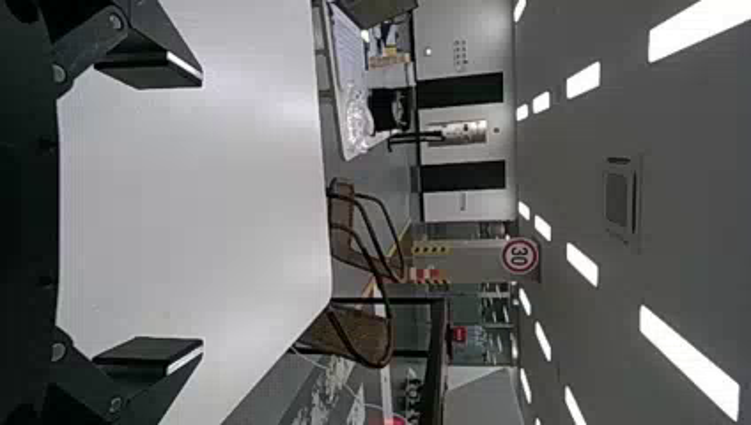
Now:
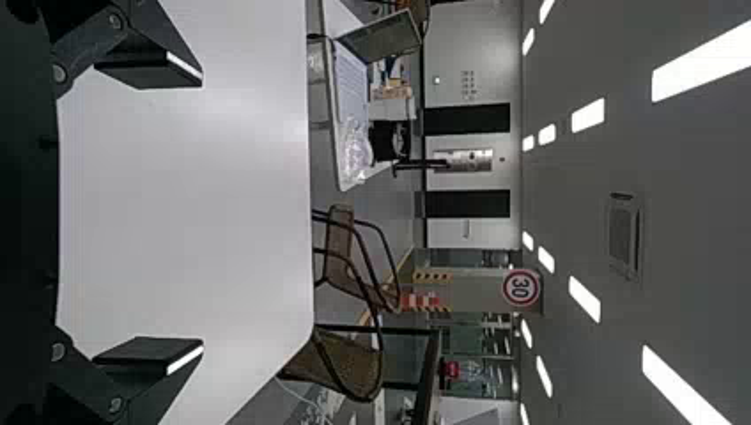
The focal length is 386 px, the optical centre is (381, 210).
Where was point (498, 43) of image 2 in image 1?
[490, 12]
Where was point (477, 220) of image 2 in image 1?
[473, 192]
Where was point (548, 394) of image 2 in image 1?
[547, 358]
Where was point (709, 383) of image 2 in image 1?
[705, 337]
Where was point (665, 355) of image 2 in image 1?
[663, 313]
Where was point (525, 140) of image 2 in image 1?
[519, 110]
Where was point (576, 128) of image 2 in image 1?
[571, 94]
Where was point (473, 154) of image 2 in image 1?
[467, 126]
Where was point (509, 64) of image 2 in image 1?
[500, 33]
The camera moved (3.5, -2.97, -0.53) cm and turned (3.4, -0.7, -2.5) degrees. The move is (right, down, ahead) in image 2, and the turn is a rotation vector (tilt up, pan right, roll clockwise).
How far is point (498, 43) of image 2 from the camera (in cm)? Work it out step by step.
Same point in image 1: (490, 12)
Lens distortion: small
Corrected for the turn = (490, 12) rotated by (-3.4, 0.7, 2.5) degrees = (500, 44)
Parallax in x = 500 − 498 = 2 px, too small to triangulate
Depth by eye ≈ 957.6 cm
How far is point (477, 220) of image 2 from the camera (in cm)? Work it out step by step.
Same point in image 1: (473, 192)
Lens distortion: small
Corrected for the turn = (473, 192) rotated by (-3.4, 0.7, 2.5) degrees = (478, 219)
Parallax in x = 478 − 477 = 1 px, too small to triangulate
Depth by eye ≈ 1006.5 cm
